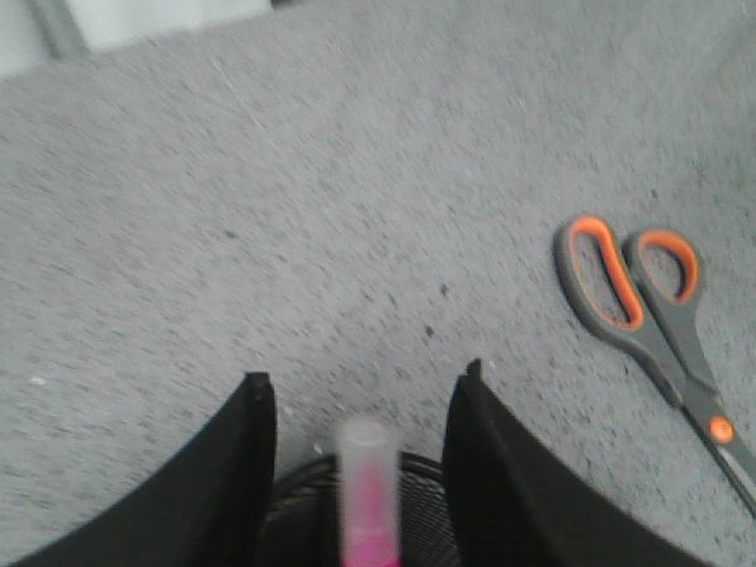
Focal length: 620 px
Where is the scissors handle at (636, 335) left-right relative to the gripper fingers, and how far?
13.3 cm to the right
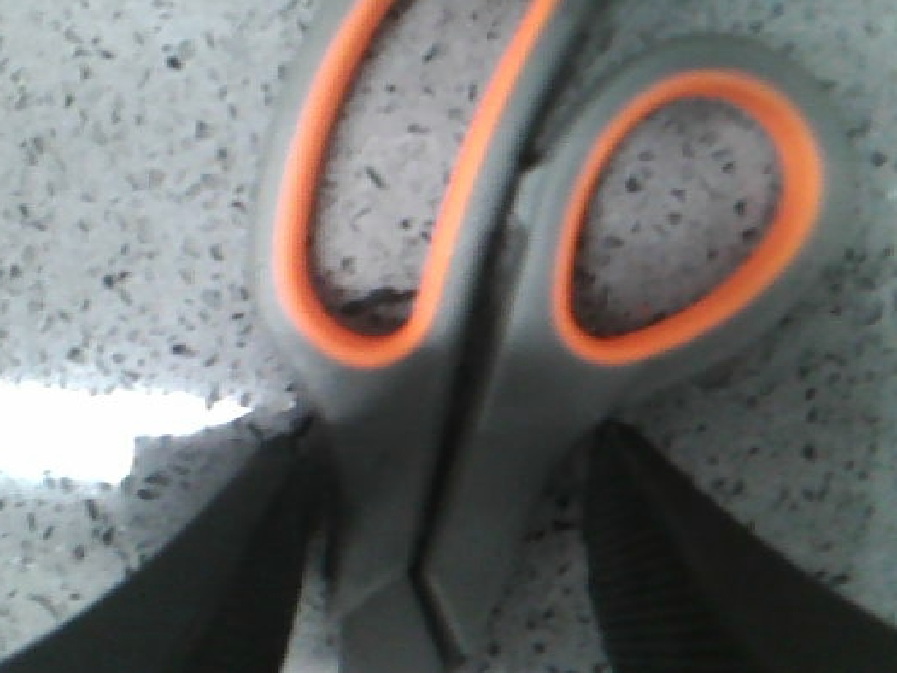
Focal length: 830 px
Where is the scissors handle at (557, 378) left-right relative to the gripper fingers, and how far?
1.4 cm to the right
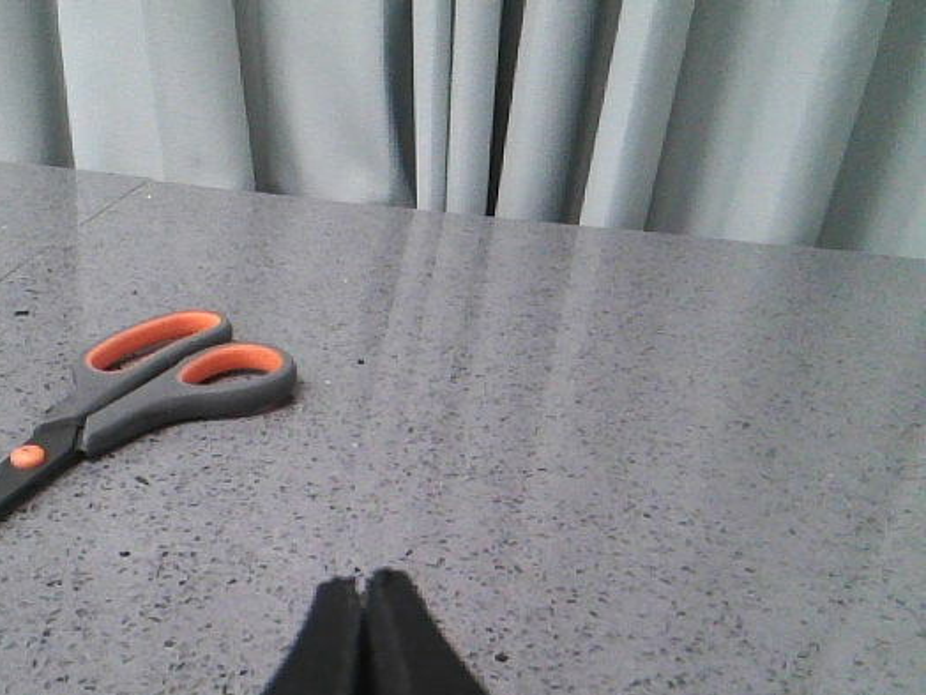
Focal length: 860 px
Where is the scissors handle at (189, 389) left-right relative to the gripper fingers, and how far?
6.2 cm to the left
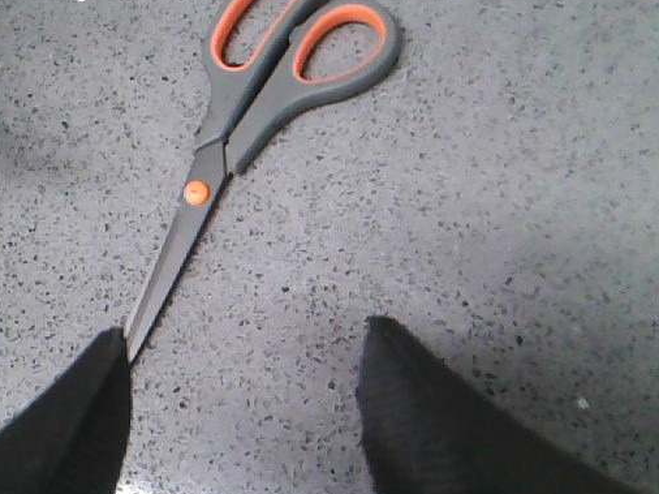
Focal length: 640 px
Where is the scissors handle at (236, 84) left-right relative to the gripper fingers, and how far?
0.3 cm to the left
